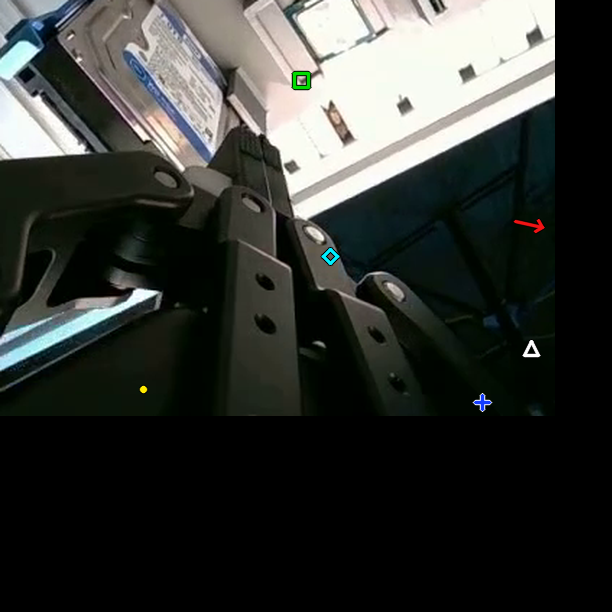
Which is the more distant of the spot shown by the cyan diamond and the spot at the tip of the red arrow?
I think the spot at the tip of the red arrow.
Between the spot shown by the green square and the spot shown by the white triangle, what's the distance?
About 59.9 in apart.
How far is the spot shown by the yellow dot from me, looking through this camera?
Depth: 2.9 in.
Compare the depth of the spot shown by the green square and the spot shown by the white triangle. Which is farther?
The spot shown by the white triangle is more distant.
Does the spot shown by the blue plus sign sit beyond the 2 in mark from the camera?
Yes.
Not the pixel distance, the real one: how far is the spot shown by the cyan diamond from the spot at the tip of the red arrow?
~55.4 in
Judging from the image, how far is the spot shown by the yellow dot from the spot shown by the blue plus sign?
Around 2.4 in, point to point.
